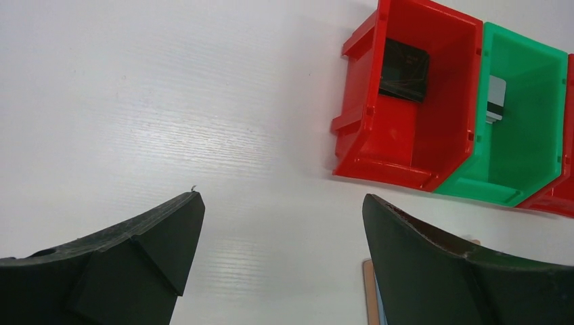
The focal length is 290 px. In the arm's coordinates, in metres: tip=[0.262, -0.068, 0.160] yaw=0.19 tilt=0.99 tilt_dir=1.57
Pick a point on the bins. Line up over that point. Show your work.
Bins: pixel (392, 135)
Spot straight below the gripper: (247, 193)
Offset right in the picture: about 0.171 m
Offset up in the picture: about 0.068 m
Picture right, in the arm's axes = (cos(yaw), sin(yaw)) = (cos(0.19), sin(0.19)) = (0.982, 0.189)
Picture up, in the arm's axes = (-sin(yaw), cos(yaw)) = (-0.189, 0.982)
Move = offset right * picture right + offset up * picture up = 0.171 * (0.982, 0.189) + 0.068 * (-0.189, 0.982) = (0.155, 0.099) m
New position = tip + move = (0.262, -0.068) + (0.155, 0.099) = (0.417, 0.031) m
Length of the move = sqrt(0.155^2 + 0.099^2) = 0.184 m
Lined up already (within 0.02 m)? 0.184 >= 0.02, so no
